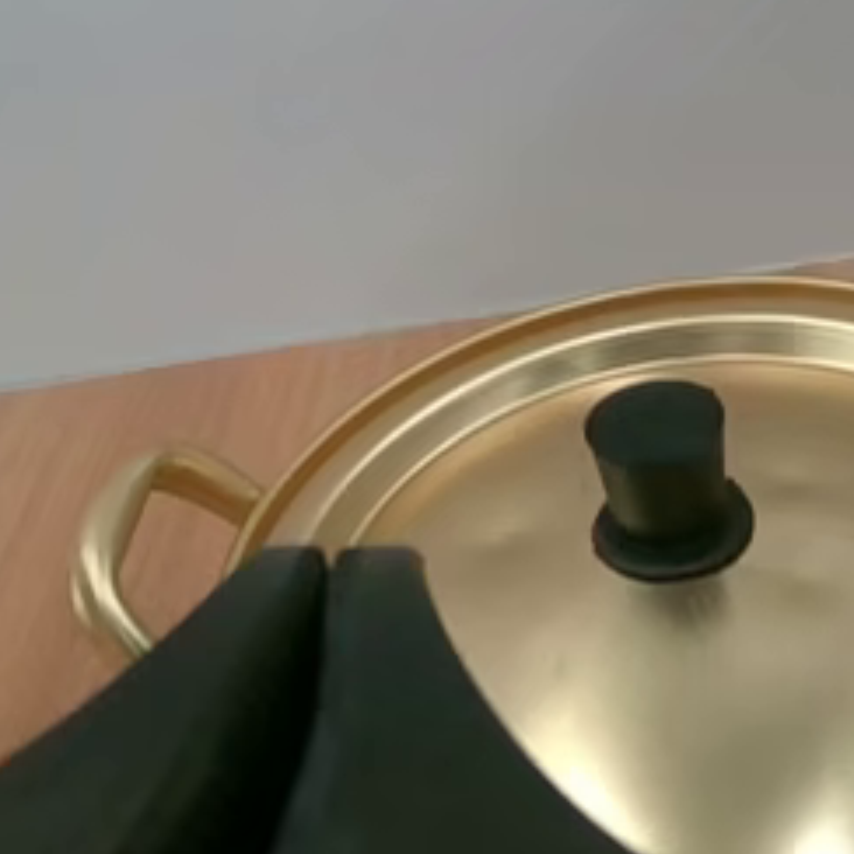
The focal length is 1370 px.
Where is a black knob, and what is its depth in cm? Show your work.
Pixel: (670, 477)
Opposite edges: (662, 381), (675, 580)
Size in pixels = √((675 − 662)² + (580 − 381)²) = 199 px
Physical size ≈ 3.2 cm
Distance from the camera = focal length × physical size / size in pixels = 1370 × 3.2 / 199 = 22.0 cm
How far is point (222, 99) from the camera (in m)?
0.407
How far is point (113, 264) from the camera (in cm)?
43.7
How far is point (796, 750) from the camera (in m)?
0.190
